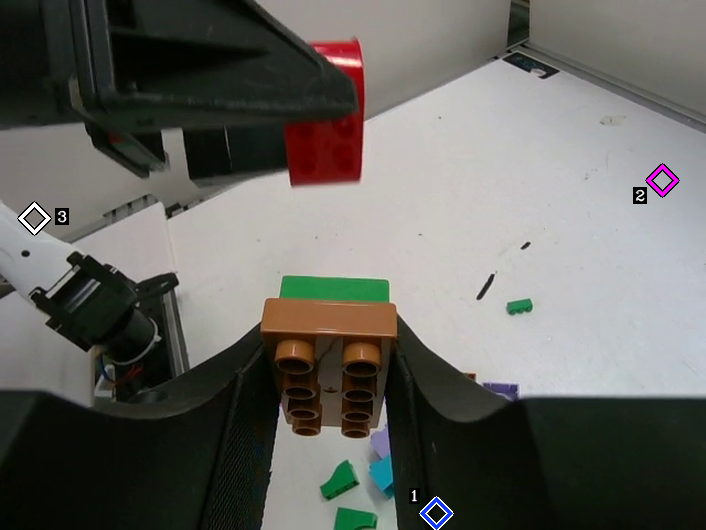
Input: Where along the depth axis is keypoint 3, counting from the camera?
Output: ~71.2 centimeters
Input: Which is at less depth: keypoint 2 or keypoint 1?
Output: Keypoint 1
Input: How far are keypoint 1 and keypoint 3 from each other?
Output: ~85.4 centimeters
